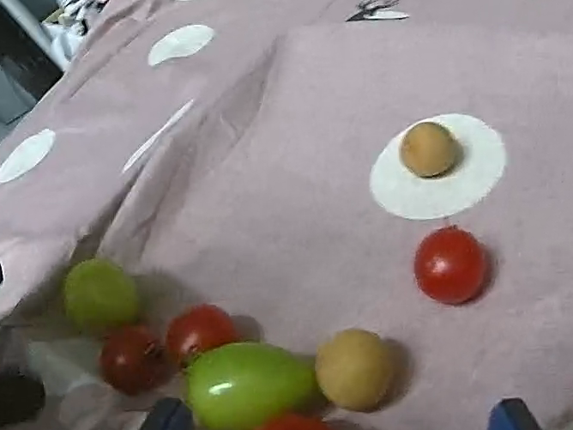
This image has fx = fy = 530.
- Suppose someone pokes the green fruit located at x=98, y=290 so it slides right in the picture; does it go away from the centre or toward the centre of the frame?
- toward the centre
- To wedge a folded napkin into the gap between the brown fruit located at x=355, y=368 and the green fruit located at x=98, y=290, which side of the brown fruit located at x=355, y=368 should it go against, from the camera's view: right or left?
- left
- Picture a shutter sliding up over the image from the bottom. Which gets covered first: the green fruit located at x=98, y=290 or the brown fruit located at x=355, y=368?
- the brown fruit
